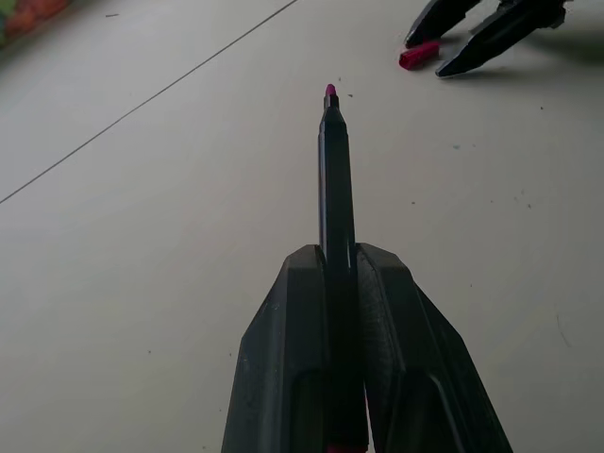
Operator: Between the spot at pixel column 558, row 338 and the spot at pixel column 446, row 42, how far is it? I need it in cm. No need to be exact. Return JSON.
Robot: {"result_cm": 21}
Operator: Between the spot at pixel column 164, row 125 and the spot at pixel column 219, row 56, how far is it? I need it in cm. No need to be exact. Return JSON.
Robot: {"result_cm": 8}
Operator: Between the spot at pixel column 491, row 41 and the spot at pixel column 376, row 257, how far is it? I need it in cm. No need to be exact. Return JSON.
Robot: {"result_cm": 22}
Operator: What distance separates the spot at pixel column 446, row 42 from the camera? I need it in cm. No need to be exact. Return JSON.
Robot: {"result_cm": 26}
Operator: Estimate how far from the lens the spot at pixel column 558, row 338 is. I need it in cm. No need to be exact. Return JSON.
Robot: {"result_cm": 14}
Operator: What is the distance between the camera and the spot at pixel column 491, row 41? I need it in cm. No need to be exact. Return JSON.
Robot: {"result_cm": 23}
